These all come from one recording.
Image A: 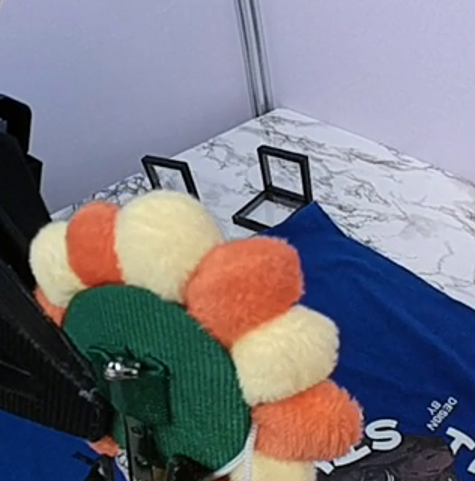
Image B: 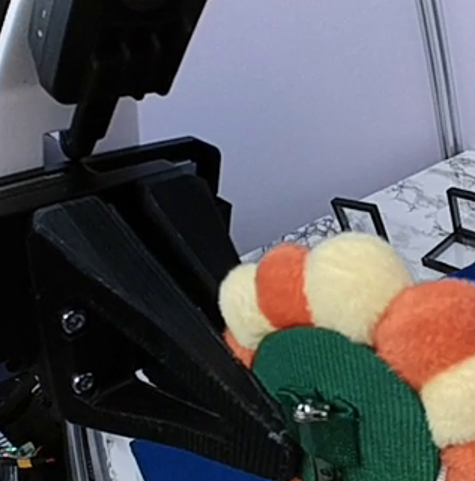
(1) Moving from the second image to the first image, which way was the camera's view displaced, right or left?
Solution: right
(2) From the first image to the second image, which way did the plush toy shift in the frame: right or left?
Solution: right
